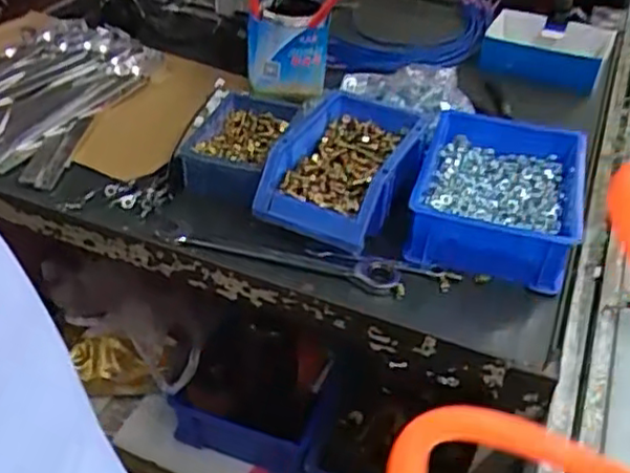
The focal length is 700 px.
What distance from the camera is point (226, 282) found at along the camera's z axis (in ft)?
2.086

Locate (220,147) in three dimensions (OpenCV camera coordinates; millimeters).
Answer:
(-102, -96, 751)

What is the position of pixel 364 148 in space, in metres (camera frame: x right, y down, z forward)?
(0.051, -0.092, 0.741)

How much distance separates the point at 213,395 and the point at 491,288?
1.415 feet

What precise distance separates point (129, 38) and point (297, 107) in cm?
34.0

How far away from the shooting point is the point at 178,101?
105.4cm

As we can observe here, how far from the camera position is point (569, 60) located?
37.34 inches

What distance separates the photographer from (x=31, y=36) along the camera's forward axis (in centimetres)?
96.7

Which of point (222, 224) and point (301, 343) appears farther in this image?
point (301, 343)

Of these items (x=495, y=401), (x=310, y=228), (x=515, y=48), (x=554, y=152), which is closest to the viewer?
(x=495, y=401)

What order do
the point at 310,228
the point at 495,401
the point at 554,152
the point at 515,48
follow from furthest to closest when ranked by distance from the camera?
the point at 515,48 → the point at 554,152 → the point at 310,228 → the point at 495,401

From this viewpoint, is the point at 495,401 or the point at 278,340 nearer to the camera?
the point at 495,401

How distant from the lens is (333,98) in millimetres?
759

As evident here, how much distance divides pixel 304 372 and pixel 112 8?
605mm

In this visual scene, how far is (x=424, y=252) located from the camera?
25.21 inches

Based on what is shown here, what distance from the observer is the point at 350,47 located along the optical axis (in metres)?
1.016

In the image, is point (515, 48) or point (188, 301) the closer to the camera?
point (188, 301)

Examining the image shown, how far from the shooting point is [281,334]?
807 millimetres

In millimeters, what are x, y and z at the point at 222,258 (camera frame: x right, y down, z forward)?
(-86, 21, 649)

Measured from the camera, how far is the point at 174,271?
0.658 m

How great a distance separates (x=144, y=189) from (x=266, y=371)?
288mm

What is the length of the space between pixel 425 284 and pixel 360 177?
13.4cm

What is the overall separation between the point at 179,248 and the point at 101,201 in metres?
0.121
